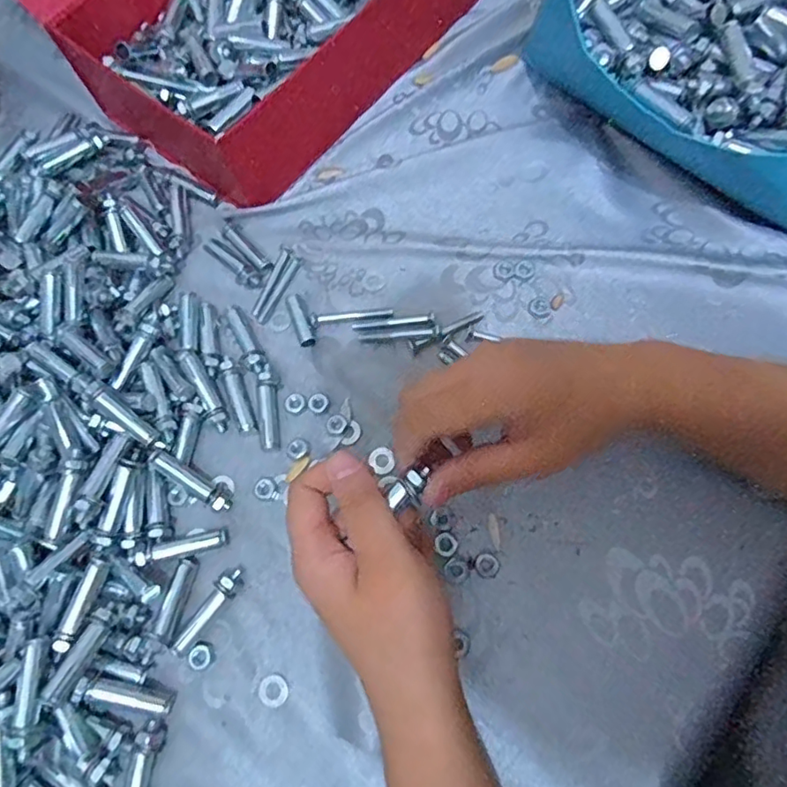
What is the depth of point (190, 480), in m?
0.341
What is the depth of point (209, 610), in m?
0.318
